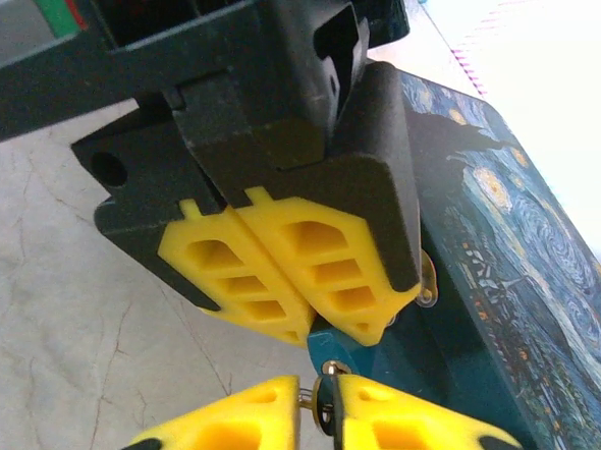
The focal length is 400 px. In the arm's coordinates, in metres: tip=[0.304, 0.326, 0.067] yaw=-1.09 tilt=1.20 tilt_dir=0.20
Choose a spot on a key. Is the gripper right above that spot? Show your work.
Key: pixel (320, 399)
Where the gripper would land: (313, 398)
Gap right in the image ≈ 0.003 m
Gap up in the image ≈ 0.001 m
Image right, in the arm's axes = (cos(yaw), sin(yaw)) = (cos(-1.09), sin(-1.09)) = (0.462, -0.887)
Image up, in the arm's axes = (-sin(yaw), cos(yaw)) = (0.887, 0.462)
Move = gap right × image right + gap up × image up = 0.003 × (0.462, -0.887) + 0.001 × (0.887, 0.462) = (0.002, -0.002) m
Target = tip + move = (0.304, 0.326) + (0.002, -0.002) = (0.306, 0.324) m
Distance to move = √(0.002² + (-0.002)²) = 0.003 m
Lined up (within 0.02 m)? 0.003 < 0.02, so yes
